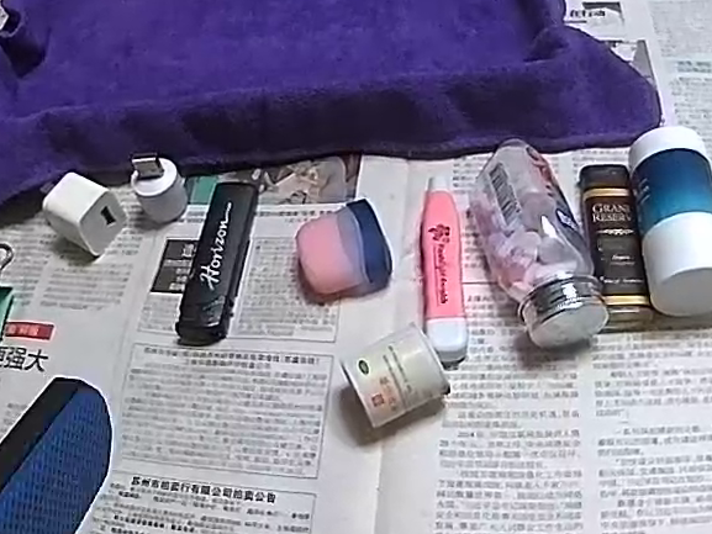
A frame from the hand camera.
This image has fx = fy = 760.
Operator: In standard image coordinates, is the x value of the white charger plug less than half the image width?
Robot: yes
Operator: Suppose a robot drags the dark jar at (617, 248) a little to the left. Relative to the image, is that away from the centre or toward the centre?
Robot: toward the centre
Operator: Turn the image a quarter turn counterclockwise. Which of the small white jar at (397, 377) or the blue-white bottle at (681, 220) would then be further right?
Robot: the small white jar
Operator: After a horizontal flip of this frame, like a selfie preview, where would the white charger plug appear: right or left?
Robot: right
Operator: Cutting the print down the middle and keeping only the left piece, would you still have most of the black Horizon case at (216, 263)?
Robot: yes
